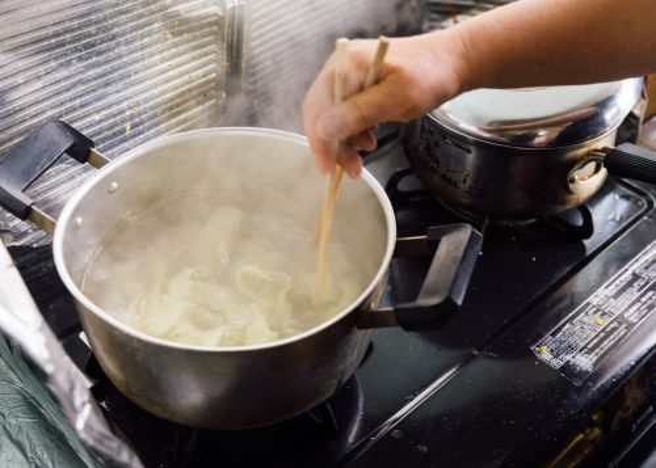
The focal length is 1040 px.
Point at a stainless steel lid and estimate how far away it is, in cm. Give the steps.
Location: (539, 114)
Edges: (429, 114), (636, 101)
Apparent span = sqrt((636 - 429)**2 + (114 - 101)**2) = 207 px
Physical span ~ 18.0 cm
Distance from the camera = focal length * physical span / apparent span = 1040 * 18.0 / 207 = 90.4 cm
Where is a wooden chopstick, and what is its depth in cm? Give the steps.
Location: (336, 168)
Edges: (315, 302), (381, 37)
Apparent span = sqrt((381 - 315)**2 + (302 - 37)**2) = 273 px
Physical span ~ 19.7 cm
Distance from the camera = focal length * physical span / apparent span = 1040 * 19.7 / 273 = 75.0 cm
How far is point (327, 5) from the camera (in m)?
0.996
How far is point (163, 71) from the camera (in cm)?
88.8
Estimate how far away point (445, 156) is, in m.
0.940
